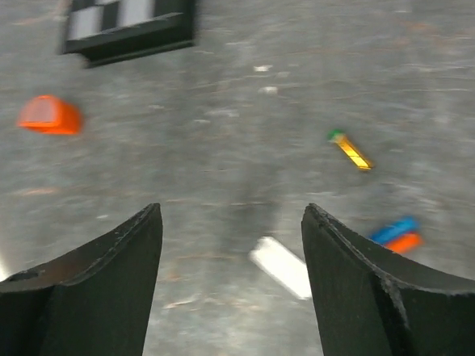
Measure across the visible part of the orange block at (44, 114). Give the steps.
Physical size ~ 7.0 cm
Edges: (19, 114), (80, 114)
Size in the image = 80 - 19 = 61 px
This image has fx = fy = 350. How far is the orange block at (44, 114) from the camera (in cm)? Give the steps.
Distance = focal length * physical size / size in the image = 350 * 7.0 / 61 = 40.2 cm
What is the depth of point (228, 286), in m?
0.305
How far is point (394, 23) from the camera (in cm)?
29.3
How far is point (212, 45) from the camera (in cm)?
36.1
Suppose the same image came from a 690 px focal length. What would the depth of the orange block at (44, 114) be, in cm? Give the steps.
Distance = focal length * physical size / size in the image = 690 * 7.0 / 61 = 79.2 cm
